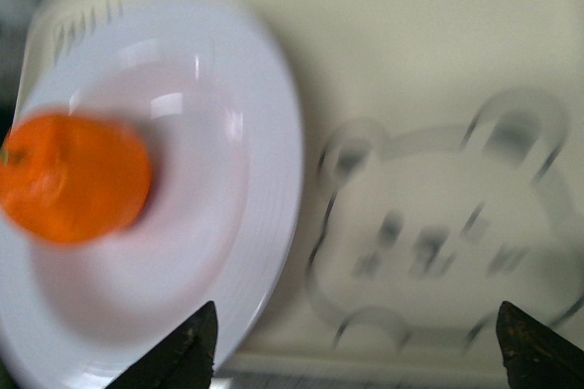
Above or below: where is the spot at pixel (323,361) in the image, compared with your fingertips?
below

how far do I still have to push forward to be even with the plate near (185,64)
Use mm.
166

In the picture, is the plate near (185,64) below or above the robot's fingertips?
above

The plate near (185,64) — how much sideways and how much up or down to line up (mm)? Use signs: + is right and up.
(-85, 35)

